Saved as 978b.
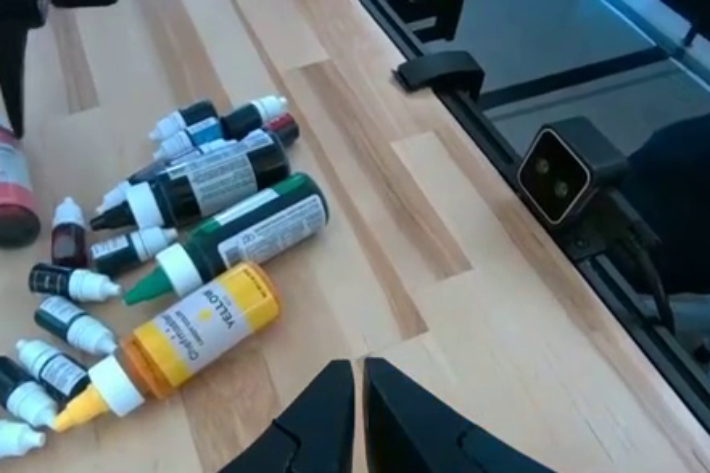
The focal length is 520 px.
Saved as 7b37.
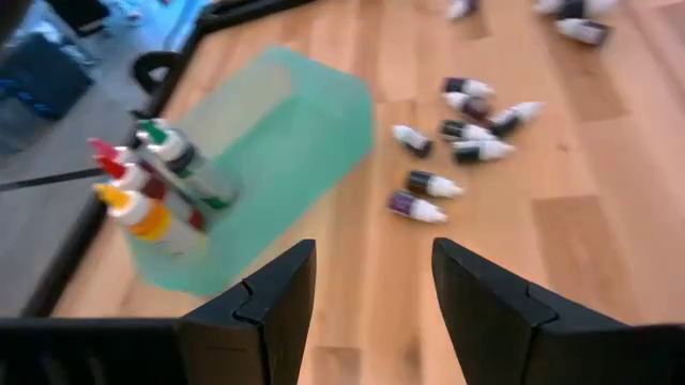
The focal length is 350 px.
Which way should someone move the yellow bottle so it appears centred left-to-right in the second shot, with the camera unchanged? right
